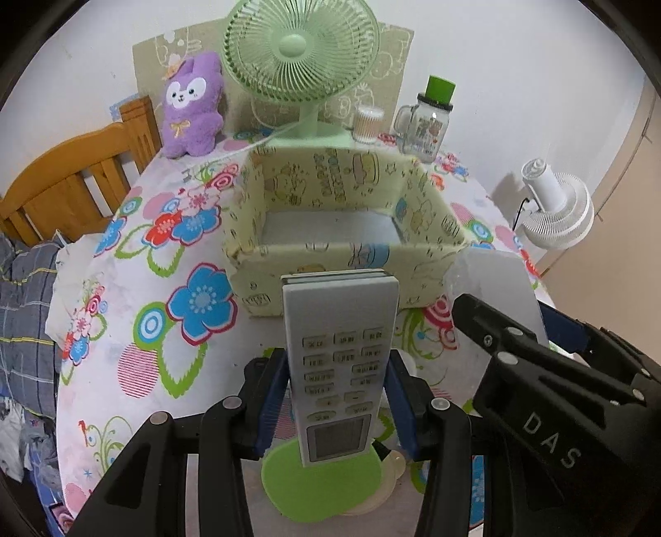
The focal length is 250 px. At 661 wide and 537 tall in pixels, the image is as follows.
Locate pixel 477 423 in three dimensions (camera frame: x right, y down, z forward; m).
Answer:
(0.048, 0.045, 0.067)

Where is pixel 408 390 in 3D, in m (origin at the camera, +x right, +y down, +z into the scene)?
(0.028, 0.037, 0.086)

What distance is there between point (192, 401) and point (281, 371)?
153 millimetres

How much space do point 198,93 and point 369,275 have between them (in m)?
0.49

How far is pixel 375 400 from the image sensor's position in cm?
11.3

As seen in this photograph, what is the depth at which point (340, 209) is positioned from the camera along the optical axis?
1.025 ft

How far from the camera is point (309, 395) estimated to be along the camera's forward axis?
0.337 ft

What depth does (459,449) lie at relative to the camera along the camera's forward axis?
0.05m

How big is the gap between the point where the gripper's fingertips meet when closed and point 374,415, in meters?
0.04

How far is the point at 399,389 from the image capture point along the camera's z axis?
0.09 meters

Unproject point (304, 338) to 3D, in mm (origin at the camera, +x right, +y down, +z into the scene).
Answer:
(-11, 18, 92)

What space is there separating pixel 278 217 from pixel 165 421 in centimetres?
27.4

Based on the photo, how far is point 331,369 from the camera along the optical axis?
0.329 feet

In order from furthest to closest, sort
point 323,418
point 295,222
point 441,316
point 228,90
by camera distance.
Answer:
point 228,90 → point 295,222 → point 441,316 → point 323,418

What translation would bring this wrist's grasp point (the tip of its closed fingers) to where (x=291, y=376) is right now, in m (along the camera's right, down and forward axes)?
(-0.017, 0.001, -0.032)

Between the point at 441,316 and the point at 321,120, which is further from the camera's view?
the point at 321,120

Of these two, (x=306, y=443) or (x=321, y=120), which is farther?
(x=321, y=120)

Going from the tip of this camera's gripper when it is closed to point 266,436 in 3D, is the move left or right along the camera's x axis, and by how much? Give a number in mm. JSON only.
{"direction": "left", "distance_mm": 22}

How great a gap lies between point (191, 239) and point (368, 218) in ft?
0.76

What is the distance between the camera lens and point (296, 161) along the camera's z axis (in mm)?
252

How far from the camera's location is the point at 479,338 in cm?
9.8

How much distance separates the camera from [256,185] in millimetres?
243

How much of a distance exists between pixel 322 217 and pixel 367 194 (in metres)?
0.06

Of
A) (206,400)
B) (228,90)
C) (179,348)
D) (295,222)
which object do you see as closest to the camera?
(206,400)

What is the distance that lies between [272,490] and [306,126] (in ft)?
1.69

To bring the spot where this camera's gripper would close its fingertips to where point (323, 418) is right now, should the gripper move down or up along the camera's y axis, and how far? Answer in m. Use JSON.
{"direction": "down", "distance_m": 0.026}
